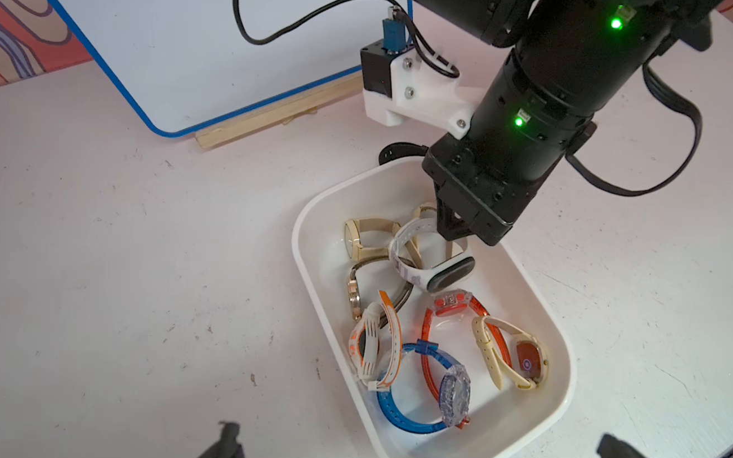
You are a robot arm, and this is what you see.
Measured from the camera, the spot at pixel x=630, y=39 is 15.0 centimeters away.
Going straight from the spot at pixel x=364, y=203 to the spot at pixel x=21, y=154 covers 40.4 centimeters.
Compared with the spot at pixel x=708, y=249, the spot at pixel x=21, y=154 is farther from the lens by 13.8 centimeters.
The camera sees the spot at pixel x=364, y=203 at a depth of 37.2 centimeters.
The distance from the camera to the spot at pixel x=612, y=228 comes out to 36.9 centimeters.
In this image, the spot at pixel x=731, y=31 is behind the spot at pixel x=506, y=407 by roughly 19.8 centimeters.
